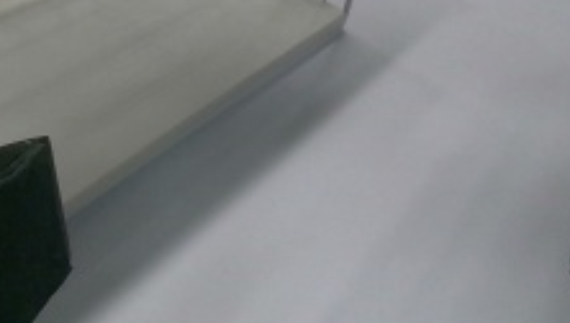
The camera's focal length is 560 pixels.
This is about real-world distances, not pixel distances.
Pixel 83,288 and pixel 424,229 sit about 16.2 centimeters from each other.
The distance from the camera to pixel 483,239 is 28.1 centimeters.
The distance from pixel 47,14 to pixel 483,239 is 27.1 centimeters.
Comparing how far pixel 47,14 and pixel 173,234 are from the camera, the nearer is pixel 173,234.
